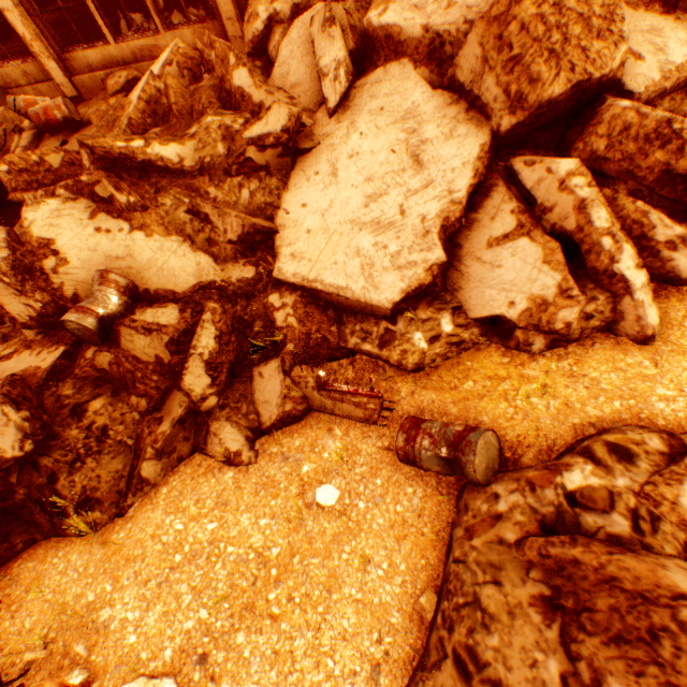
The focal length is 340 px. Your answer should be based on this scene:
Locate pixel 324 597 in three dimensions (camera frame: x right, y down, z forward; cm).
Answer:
(-18, 244, 330)

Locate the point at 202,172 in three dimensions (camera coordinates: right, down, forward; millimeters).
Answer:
(-2204, -2673, 5363)

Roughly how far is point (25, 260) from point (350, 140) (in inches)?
189

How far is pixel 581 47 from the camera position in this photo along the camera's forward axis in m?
3.84

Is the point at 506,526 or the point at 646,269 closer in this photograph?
the point at 506,526

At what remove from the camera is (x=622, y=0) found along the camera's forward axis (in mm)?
4590

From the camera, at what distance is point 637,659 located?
76.5 inches

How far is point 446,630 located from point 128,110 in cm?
956

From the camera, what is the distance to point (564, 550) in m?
2.45

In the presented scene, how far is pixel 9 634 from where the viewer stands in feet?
11.5

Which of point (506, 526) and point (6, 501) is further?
point (6, 501)

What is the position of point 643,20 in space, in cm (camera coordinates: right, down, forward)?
(396, -426, 454)

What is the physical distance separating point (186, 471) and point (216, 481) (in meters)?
0.49

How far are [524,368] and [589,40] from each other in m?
3.74

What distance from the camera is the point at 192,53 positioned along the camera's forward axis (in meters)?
6.56

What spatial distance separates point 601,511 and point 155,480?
4.63 meters

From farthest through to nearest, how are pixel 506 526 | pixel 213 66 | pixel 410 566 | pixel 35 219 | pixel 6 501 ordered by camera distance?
pixel 213 66
pixel 35 219
pixel 6 501
pixel 410 566
pixel 506 526

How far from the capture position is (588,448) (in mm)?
3109

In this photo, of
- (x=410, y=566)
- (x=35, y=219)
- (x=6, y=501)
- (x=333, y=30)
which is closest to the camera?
(x=410, y=566)

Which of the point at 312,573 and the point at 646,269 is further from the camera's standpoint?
the point at 646,269

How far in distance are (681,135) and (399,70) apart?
12.4 ft

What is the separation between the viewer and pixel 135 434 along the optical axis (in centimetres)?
448

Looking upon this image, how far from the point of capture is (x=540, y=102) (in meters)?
3.92
